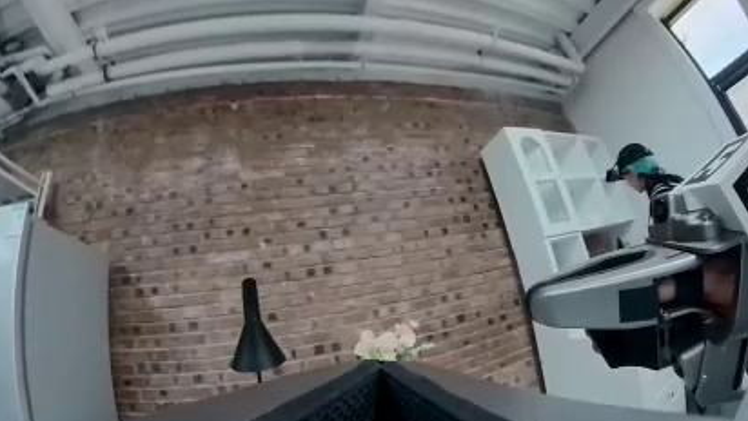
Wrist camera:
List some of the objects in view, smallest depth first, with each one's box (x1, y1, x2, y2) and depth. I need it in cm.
1. black lamp: [231, 278, 285, 381]; 61.6 cm
2. white flower: [374, 332, 399, 361]; 69.9 cm
3. white shelf cabinet: [483, 129, 684, 412]; 134.7 cm

